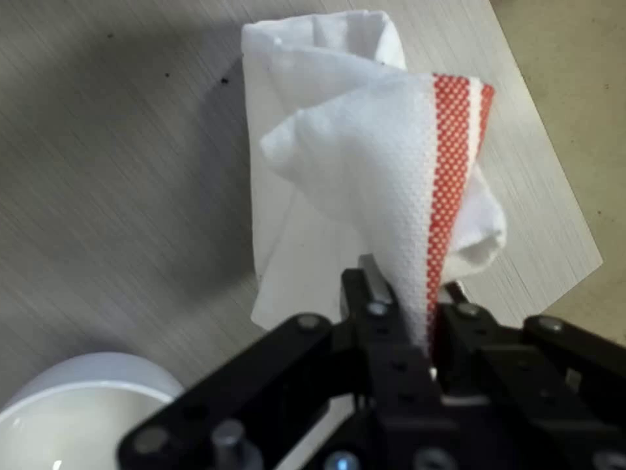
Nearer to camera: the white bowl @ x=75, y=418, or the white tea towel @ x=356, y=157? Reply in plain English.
The white tea towel is the nearer one.
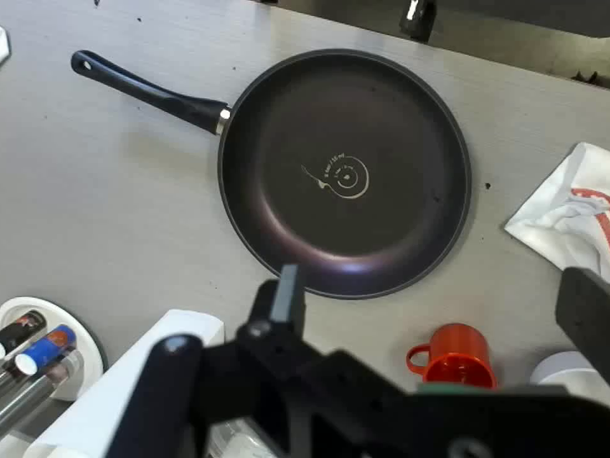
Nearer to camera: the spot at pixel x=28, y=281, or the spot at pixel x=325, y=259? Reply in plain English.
The spot at pixel x=325, y=259 is the nearer one.
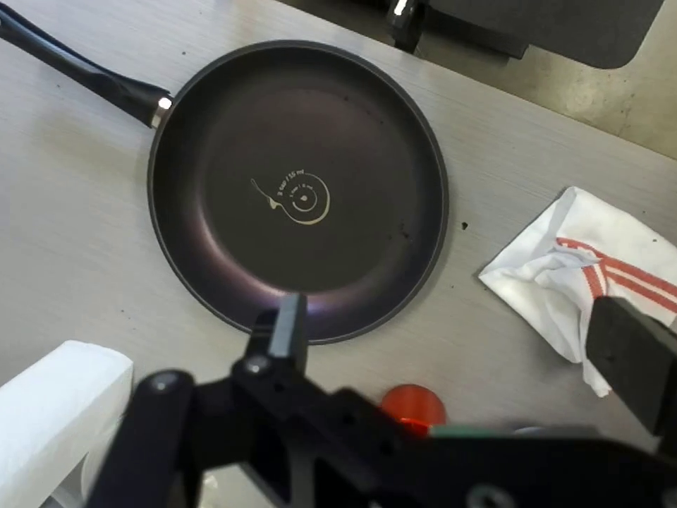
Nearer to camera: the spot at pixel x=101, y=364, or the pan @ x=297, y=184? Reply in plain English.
The pan @ x=297, y=184 is the nearer one.
